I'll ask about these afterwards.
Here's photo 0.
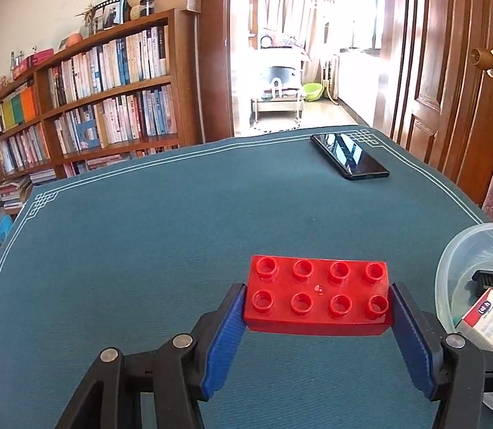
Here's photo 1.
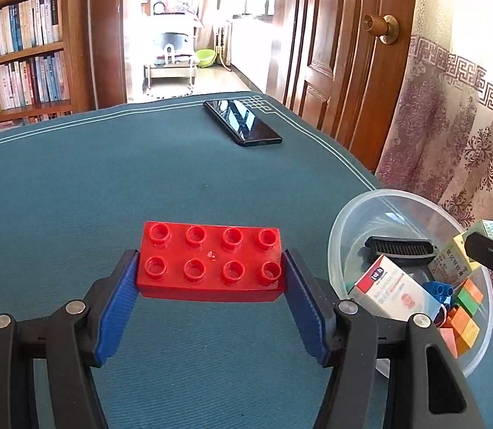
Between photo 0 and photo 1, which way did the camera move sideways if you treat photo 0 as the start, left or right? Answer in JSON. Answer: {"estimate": "right"}
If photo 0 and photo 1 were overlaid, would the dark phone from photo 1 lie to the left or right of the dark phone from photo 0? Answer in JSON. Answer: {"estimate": "left"}
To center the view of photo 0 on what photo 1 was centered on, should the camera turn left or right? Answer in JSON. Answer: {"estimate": "right"}
